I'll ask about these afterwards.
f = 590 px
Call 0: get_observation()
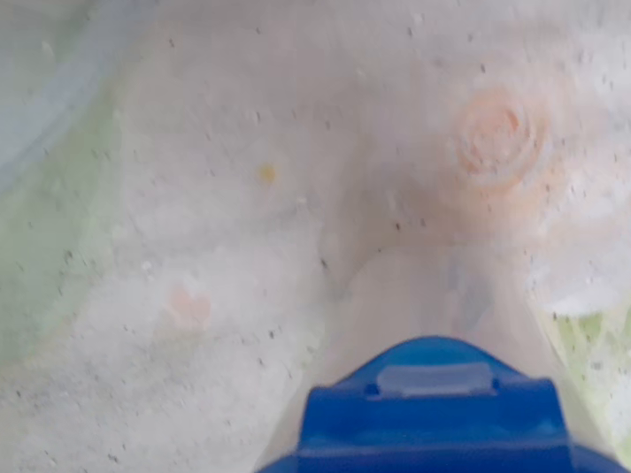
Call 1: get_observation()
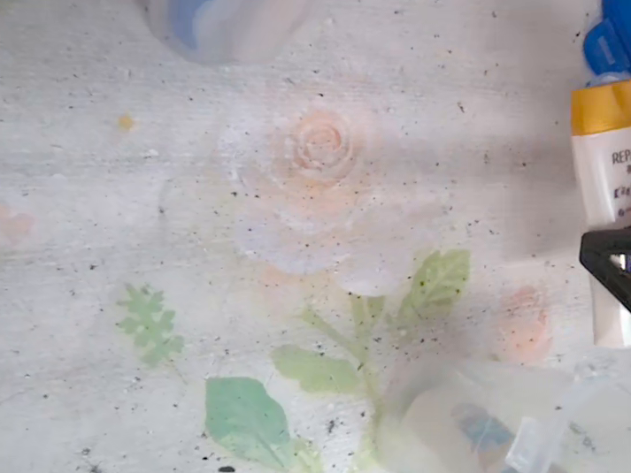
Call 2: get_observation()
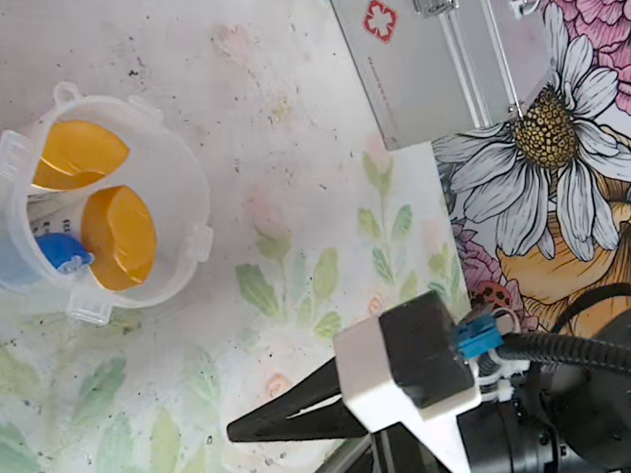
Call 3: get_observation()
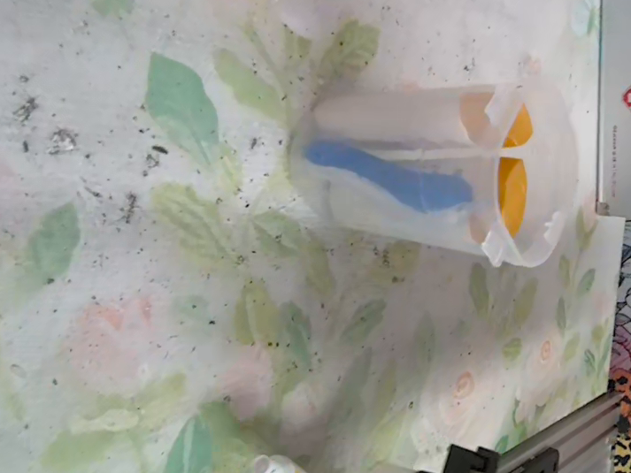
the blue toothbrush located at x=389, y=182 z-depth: 0.29 meters
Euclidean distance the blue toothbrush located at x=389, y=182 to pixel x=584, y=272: 0.44 meters
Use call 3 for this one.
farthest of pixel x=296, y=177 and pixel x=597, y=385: pixel x=597, y=385
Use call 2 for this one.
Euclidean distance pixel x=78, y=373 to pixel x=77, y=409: 0.02 meters
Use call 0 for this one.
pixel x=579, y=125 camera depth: 0.21 meters
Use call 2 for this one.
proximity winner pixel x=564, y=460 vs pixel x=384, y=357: pixel x=384, y=357
